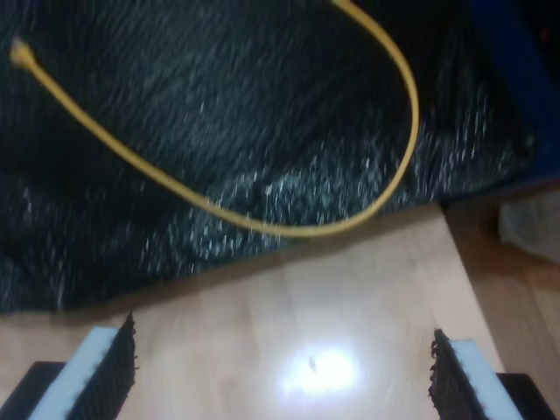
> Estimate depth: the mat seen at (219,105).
Looks like 51.9 centimeters.
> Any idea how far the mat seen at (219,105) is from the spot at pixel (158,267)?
I'd say 16.7 centimeters.
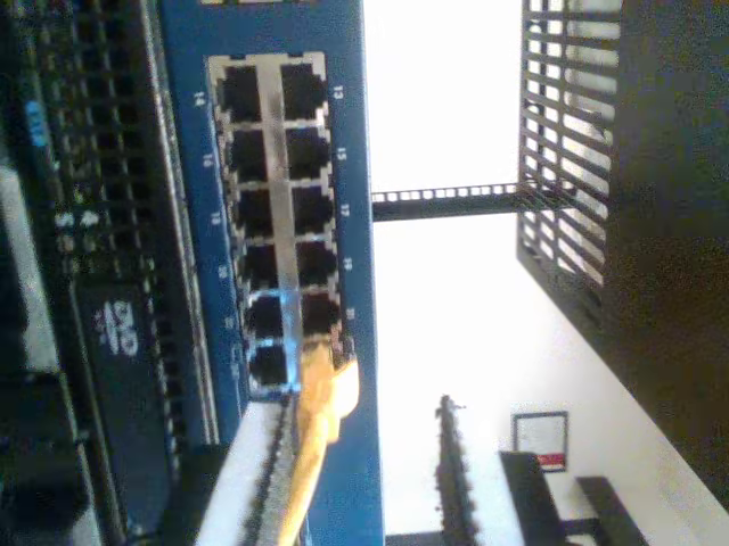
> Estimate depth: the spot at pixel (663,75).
Looks like 32.9 centimeters.
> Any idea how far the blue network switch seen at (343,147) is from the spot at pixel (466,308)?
I'd say 271.1 centimeters.
